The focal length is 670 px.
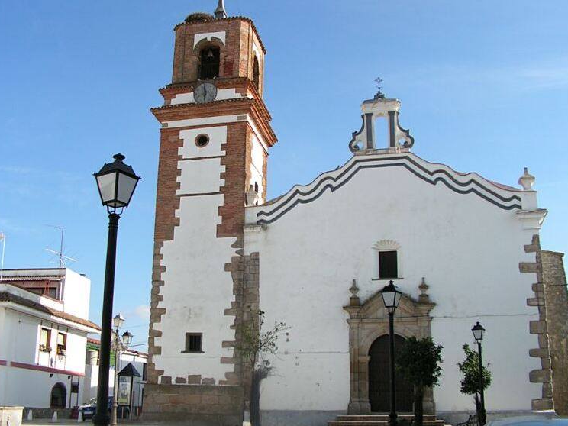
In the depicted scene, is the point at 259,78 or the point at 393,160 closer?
the point at 393,160

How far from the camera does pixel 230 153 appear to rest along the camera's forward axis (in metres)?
21.9

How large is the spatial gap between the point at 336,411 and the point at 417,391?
3.93 meters

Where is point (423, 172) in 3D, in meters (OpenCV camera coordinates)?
(4.20, -1.21, 20.30)

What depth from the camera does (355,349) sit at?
19.3 meters

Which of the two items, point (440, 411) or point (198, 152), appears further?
point (198, 152)

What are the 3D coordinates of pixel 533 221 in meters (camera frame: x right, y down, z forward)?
(7.04, 0.25, 19.06)

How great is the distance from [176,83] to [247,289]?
7.65 meters

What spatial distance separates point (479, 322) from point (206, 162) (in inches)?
387

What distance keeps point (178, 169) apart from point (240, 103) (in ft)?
9.80

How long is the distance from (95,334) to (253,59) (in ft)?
66.1

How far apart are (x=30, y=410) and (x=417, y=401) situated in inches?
665

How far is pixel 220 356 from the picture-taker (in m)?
20.1

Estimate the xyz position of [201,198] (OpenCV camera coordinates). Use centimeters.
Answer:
(-265, -48, 2173)

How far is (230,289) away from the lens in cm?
2059

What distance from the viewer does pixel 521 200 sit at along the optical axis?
19371mm

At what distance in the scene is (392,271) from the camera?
1977 cm

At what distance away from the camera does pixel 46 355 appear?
95.9 ft

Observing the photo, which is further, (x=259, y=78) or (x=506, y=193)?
(x=259, y=78)

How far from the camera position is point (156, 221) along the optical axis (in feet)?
71.8

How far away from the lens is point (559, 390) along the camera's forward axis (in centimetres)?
2064
